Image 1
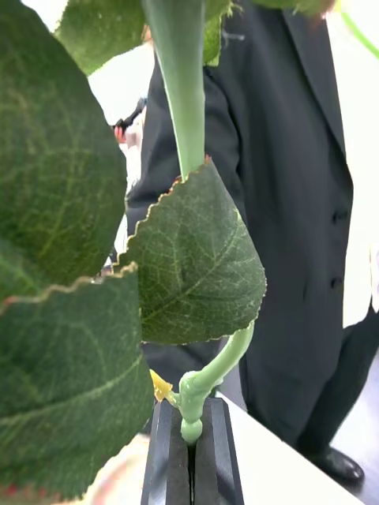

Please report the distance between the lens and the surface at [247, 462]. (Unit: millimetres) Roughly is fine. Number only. 471
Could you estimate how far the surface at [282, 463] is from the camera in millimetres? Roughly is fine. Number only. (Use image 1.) 467
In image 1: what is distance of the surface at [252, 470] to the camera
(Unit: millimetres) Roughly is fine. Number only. 461
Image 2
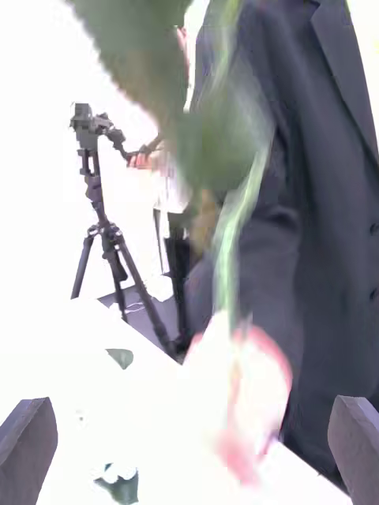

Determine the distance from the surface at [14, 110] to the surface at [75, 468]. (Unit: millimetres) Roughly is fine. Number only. 1978
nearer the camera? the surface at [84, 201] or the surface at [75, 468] surface at [75, 468]
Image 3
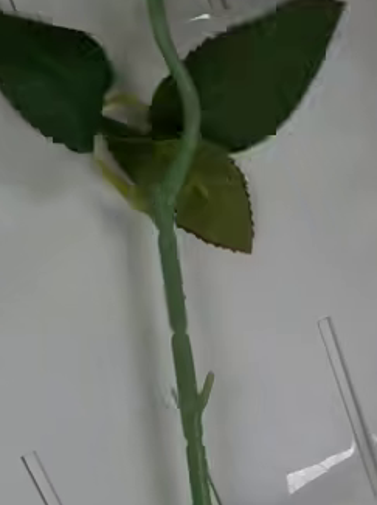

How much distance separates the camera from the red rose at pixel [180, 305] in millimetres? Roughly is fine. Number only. 197
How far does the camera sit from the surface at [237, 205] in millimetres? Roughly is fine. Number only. 198
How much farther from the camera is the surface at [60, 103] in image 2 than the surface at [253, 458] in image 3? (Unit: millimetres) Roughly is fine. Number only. 1738
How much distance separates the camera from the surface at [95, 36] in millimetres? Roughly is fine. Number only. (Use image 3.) 190
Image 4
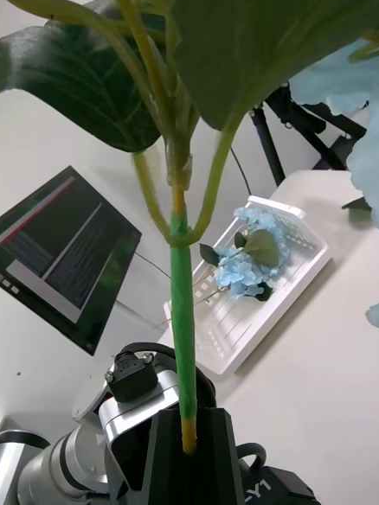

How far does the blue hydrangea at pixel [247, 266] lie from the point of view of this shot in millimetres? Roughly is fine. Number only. 741
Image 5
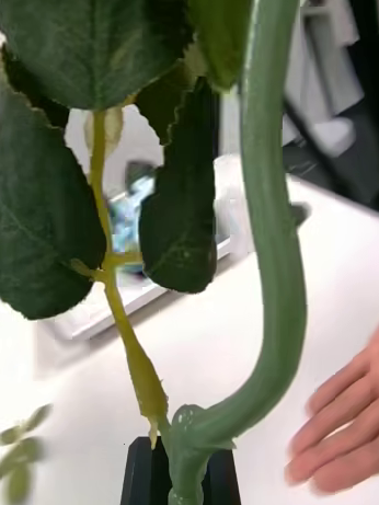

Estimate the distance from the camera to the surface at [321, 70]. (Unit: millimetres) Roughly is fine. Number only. 2615
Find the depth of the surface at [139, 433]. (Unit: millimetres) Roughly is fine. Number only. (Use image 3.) 198
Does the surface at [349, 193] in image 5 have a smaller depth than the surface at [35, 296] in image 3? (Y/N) N
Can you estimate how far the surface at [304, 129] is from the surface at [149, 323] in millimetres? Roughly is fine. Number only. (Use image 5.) 791
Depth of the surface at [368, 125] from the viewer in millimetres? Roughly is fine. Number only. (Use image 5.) 2570
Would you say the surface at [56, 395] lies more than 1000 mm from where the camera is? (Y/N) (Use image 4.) Y
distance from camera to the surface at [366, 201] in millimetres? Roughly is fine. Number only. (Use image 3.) 216
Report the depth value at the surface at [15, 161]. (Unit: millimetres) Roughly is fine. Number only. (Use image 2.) 1927
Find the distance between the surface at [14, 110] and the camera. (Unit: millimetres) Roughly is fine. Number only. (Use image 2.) 1835
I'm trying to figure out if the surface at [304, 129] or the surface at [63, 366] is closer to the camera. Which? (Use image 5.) surface at [63, 366]
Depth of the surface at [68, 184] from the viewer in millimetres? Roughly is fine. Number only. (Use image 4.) 2248
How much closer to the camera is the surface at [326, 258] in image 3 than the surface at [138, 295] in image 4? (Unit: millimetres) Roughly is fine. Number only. 2126
